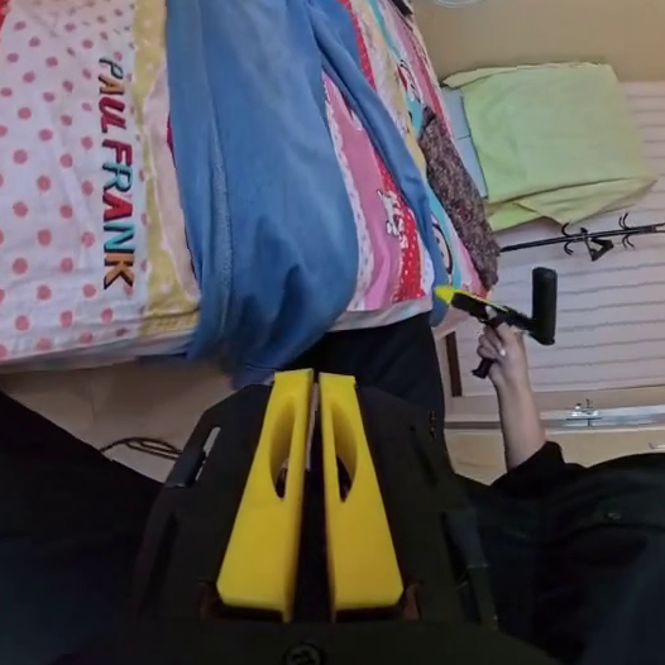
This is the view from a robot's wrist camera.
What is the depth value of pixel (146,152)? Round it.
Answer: Its depth is about 23 centimetres.
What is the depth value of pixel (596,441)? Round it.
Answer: Its depth is about 132 centimetres.
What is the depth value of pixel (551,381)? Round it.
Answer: Its depth is about 228 centimetres.
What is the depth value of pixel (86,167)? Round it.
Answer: Its depth is about 19 centimetres.
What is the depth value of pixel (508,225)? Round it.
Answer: Its depth is about 217 centimetres.
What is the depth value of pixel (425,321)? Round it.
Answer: Its depth is about 73 centimetres.
